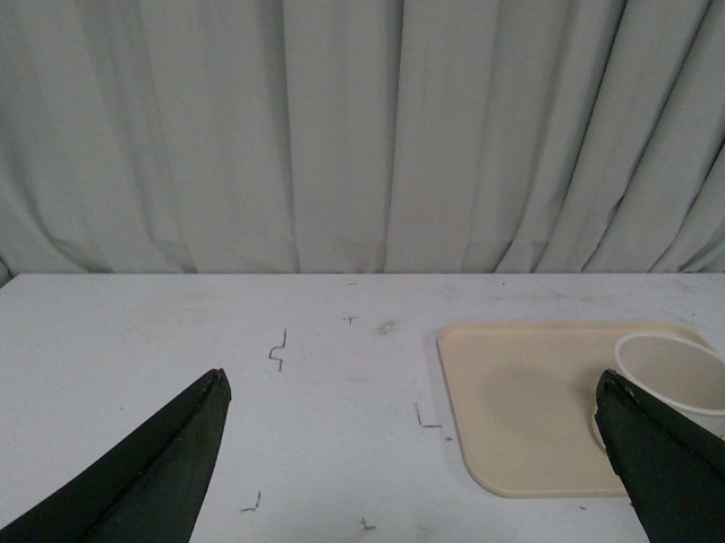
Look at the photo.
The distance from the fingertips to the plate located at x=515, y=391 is 384 millimeters.
